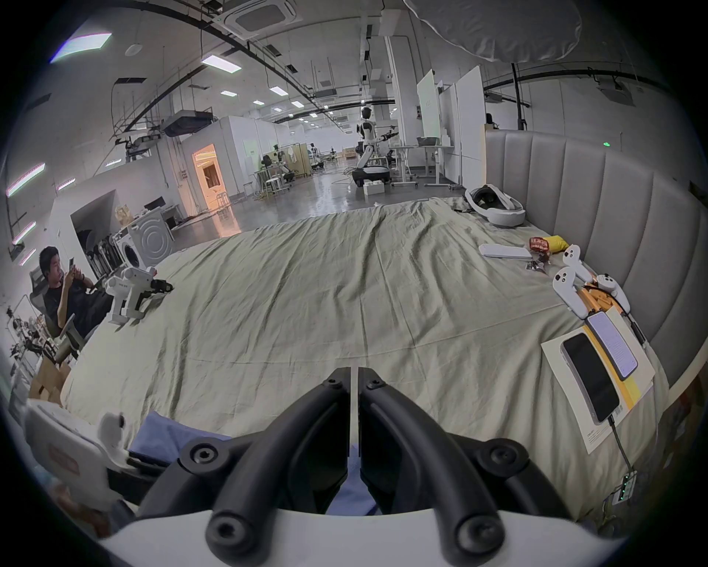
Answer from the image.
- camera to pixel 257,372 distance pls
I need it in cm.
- Maybe 30.3 cm.
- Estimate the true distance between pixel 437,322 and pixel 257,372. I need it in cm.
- Looks like 31.4 cm.
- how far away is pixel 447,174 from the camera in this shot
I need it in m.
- About 3.423 m.
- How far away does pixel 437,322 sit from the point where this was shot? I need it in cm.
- Close to 33.8 cm.
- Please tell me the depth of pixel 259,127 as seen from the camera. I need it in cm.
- Looks like 534.2 cm.
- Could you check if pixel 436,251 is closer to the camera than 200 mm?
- nope
